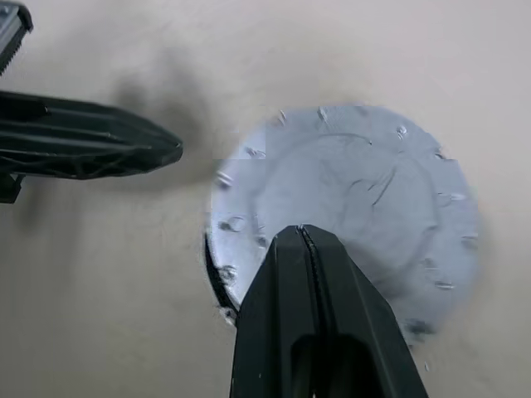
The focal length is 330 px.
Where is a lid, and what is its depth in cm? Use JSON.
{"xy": [364, 207], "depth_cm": 10.5}
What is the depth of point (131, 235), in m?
0.16
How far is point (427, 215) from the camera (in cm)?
10.3
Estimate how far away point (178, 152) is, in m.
0.15
